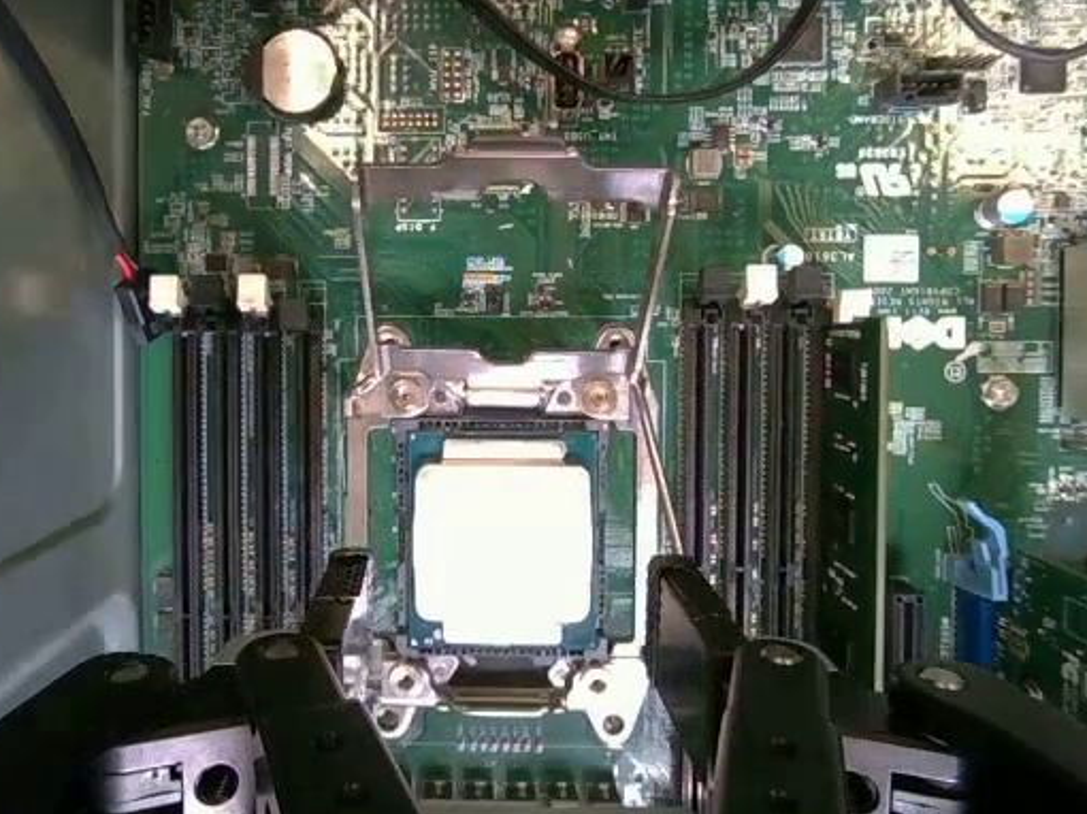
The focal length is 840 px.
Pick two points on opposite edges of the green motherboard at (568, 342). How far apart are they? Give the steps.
Real size ~ 22.1 cm
Endpoints: (154, 342), (1060, 342)
Size in pixels = 1060 - 154 = 906 px
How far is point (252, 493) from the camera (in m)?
0.21
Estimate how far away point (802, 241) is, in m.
0.20
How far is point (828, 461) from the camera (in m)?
0.20
